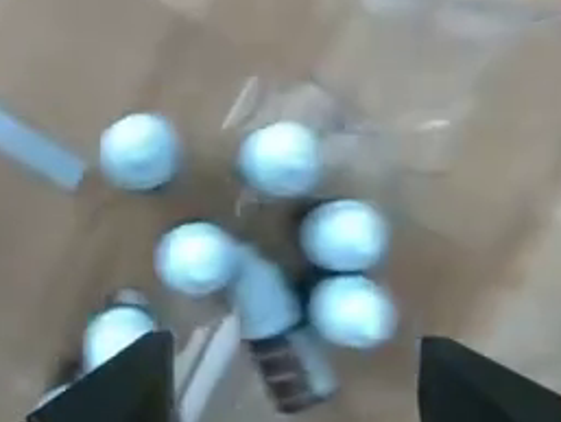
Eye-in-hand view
Prompt: Estimate the distance from the camera to pixel [330, 370].
Response: 21.6 centimetres

Prompt: From where this photo was taken, how far away is pixel [490, 267]?
Response: 22.3 centimetres

Prompt: Checking: how far is pixel [306, 245] from my camera right now?
Response: 20.5 centimetres

Prompt: what is distance of pixel [64, 287] to the camera
Response: 20.3 centimetres

Prompt: Need depth of pixel [369, 230] from the camera.
Response: 19.0 centimetres

Prompt: What's the z-distance of pixel [110, 53] from the camera?
Response: 20.1 centimetres

Prompt: What depth would a depth sensor at the camera report for pixel [324, 254]?
Response: 19.2 centimetres

